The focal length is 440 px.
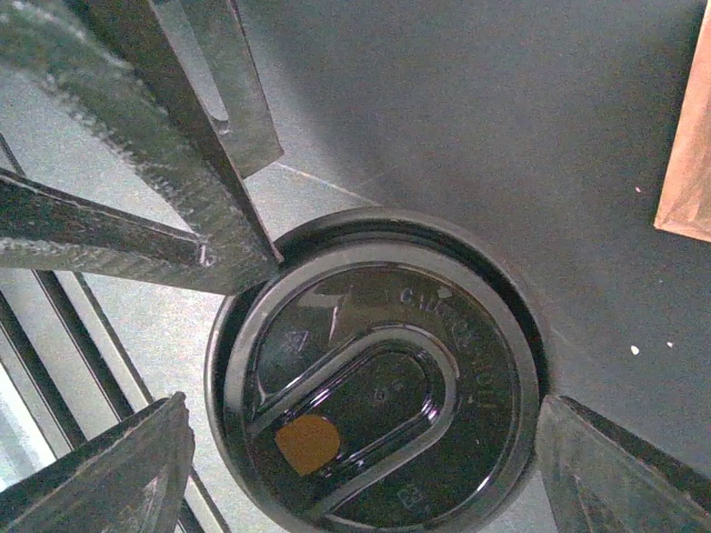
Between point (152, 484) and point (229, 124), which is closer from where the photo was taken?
point (152, 484)

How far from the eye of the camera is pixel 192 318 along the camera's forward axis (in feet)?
0.73

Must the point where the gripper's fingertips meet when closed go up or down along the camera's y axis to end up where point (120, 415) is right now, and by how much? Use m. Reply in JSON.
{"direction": "down", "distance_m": 0.043}

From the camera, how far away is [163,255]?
83mm

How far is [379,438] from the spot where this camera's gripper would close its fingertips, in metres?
0.006

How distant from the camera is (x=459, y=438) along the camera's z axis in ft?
0.32

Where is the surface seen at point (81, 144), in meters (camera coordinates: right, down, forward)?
(-0.140, -0.064, 0.223)

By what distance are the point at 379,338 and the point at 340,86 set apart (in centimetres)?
16.3

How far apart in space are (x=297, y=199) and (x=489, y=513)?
163mm

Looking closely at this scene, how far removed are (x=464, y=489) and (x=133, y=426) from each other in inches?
2.78

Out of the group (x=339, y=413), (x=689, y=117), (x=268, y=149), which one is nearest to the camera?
(x=339, y=413)

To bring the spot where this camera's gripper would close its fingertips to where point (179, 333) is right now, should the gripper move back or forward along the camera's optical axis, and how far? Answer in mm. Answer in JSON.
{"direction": "forward", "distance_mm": 127}

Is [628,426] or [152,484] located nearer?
[152,484]

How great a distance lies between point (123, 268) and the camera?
0.08 metres

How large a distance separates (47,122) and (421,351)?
235 millimetres

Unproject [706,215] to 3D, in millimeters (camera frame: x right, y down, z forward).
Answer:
(149, -22, 180)

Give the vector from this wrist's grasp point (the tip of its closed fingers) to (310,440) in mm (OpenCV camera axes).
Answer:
(-12, 6, 2)

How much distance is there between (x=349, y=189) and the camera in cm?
21.9

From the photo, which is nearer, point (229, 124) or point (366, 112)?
point (229, 124)

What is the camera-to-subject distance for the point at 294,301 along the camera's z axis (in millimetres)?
99

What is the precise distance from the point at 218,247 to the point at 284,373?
0.03 m

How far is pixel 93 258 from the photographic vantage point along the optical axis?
76 millimetres

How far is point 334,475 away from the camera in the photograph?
9.7 centimetres

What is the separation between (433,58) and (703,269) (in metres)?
0.17

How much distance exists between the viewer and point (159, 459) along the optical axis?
0.08m

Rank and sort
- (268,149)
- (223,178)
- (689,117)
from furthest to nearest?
1. (689,117)
2. (268,149)
3. (223,178)

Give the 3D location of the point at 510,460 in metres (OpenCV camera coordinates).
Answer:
(0.035, 0.043, 0.095)
